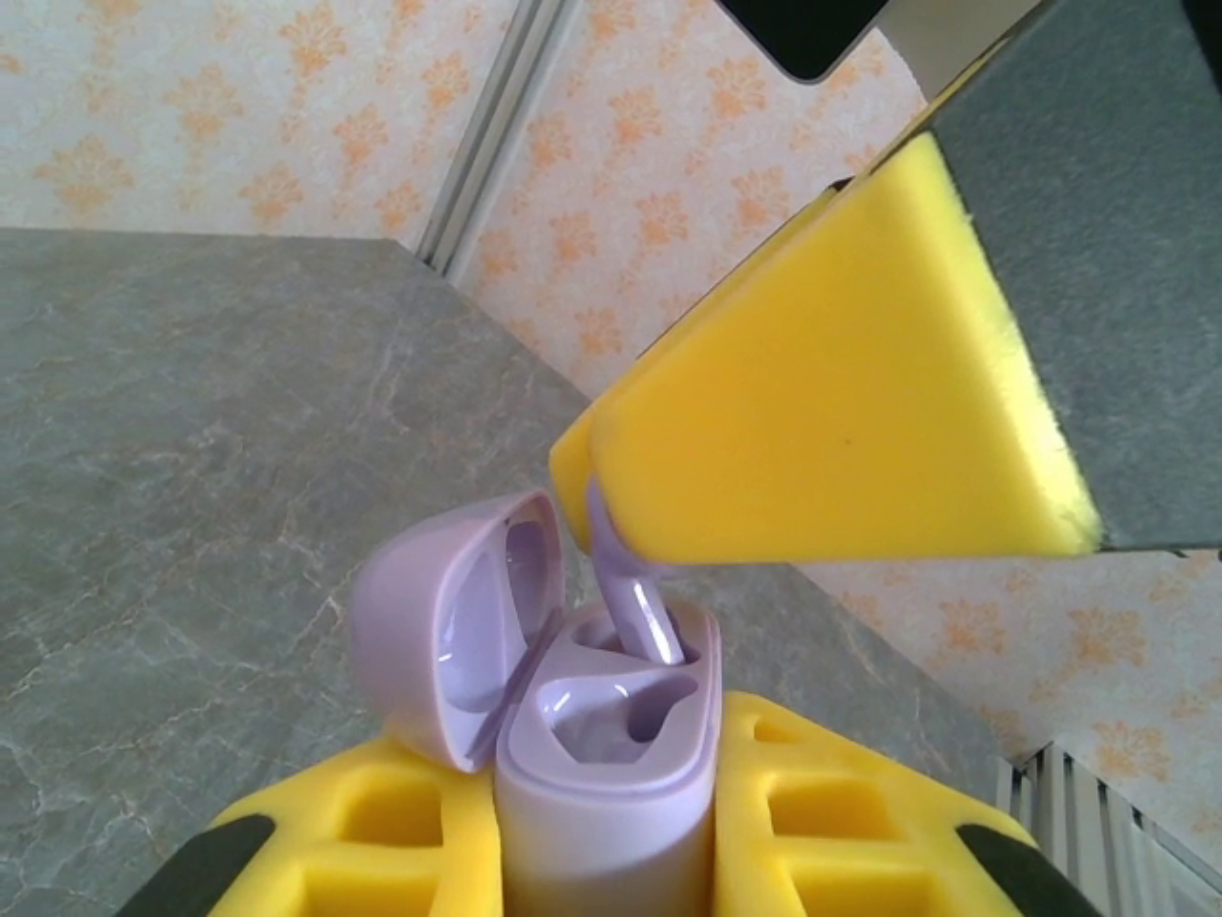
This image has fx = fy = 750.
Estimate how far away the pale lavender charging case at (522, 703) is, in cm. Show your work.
Physical size ≈ 3.4 cm
Edge pixels: (373, 703), (720, 703)
Size in the image = 720 - 373 = 347 px
Distance from the camera = focal length * physical size / size in the image = 750 * 3.4 / 347 = 7.3 cm
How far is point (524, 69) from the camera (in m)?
0.696
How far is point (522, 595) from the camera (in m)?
0.092
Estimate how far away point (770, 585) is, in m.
0.585
